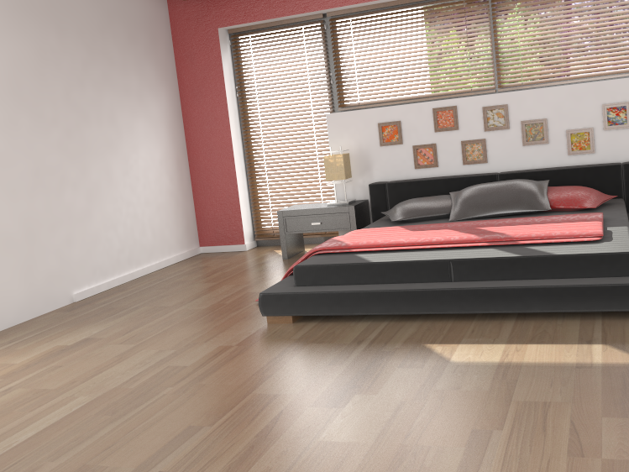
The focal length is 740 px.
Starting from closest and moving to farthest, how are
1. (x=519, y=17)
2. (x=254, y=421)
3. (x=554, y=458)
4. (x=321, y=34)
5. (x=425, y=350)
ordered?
(x=554, y=458) < (x=254, y=421) < (x=425, y=350) < (x=519, y=17) < (x=321, y=34)

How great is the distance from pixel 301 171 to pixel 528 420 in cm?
465

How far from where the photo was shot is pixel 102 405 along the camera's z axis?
10.7 feet

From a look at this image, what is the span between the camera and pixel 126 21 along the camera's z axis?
20.9ft

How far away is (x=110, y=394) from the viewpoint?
340 cm

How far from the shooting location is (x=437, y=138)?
20.4 ft

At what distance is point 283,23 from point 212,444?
489cm

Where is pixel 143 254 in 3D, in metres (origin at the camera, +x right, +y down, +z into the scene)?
(-1.48, 0.16, 6.46)

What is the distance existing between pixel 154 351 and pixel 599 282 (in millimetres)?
2318

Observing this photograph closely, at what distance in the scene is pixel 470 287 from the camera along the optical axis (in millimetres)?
3843

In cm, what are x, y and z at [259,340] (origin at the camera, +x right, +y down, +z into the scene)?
(-29, 56, 399)

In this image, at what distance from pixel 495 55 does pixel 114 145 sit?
3267 millimetres

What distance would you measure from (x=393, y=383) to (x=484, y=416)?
0.52 metres

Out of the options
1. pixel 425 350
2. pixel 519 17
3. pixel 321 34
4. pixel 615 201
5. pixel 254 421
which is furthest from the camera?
pixel 321 34

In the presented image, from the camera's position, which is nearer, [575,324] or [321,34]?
[575,324]

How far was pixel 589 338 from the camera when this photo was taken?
3412 mm

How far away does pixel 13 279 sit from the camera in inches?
199

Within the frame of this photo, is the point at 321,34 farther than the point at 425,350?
Yes

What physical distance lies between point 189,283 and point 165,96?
2017mm

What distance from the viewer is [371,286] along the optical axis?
13.5 ft

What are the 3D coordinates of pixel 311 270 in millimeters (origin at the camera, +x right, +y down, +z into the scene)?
(-14, 201, 4307)

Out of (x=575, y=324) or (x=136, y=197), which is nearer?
(x=575, y=324)

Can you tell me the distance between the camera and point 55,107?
18.1 ft
